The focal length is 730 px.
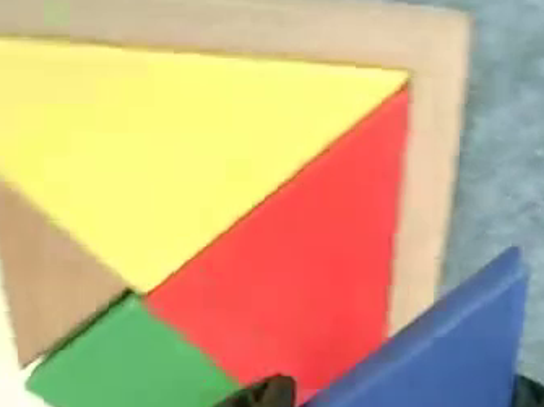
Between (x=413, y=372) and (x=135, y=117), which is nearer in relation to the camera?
(x=413, y=372)

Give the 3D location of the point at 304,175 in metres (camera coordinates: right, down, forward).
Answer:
(0.006, -0.005, 0.134)

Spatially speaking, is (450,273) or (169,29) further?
(450,273)

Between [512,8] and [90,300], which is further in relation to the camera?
[90,300]

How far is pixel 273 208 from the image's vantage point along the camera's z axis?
0.449ft

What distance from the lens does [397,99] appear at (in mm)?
127

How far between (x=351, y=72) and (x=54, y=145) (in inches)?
2.10

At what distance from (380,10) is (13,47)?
0.06 m

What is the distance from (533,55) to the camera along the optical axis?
0.13m

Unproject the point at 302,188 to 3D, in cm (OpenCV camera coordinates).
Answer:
(0.6, -0.3, 13.5)

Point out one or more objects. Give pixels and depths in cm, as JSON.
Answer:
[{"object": "red triangle", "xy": [299, 278], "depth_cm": 14.3}, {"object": "large yellow triangle", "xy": [163, 146], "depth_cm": 13.4}, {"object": "small brown triangle", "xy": [38, 268], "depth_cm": 14.8}, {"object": "green square", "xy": [129, 375], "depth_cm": 15.7}]

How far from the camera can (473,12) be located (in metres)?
0.13

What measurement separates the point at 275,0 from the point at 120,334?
73 mm

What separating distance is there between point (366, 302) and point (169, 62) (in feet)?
0.19

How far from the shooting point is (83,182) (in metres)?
0.14

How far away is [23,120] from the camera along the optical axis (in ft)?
0.44

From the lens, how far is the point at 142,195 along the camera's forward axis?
5.44 inches

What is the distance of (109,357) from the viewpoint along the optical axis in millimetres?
155
